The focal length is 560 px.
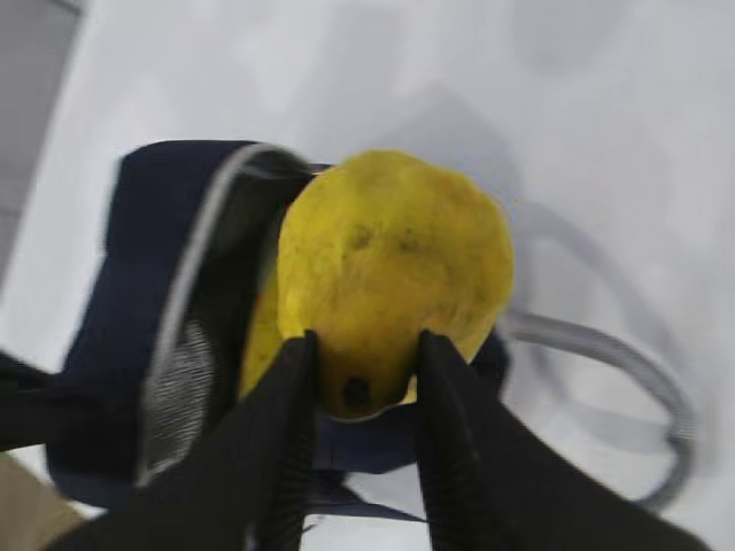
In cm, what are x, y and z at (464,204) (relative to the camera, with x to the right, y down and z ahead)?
(2.4, -1.2, 14.1)

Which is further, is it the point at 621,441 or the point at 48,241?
the point at 48,241

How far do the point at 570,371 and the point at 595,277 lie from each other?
61 millimetres

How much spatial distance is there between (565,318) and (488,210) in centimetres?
24.1

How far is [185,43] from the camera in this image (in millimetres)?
578

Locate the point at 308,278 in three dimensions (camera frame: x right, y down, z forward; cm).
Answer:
(-1.5, 0.6, 13.3)

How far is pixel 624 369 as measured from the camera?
342 mm

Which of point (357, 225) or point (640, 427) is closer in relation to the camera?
point (357, 225)

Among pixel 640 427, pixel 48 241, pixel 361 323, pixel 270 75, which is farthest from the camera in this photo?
pixel 48 241

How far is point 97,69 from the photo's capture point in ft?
2.115

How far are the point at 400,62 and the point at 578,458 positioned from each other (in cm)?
31.4

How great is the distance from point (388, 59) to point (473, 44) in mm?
71

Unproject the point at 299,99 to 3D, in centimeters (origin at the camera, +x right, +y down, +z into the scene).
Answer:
(-6.2, -13.6, 49.6)

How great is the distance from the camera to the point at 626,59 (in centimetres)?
36.6

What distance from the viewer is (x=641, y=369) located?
1.107 ft

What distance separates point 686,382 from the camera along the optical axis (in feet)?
1.068

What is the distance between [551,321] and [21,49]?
1058 mm

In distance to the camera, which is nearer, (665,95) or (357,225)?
(357,225)

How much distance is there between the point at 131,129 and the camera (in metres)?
0.600

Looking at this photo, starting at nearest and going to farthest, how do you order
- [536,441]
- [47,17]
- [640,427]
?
1. [536,441]
2. [640,427]
3. [47,17]

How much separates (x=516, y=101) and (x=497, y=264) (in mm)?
285

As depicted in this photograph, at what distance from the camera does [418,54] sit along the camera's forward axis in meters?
0.443

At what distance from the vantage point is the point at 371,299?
122 millimetres
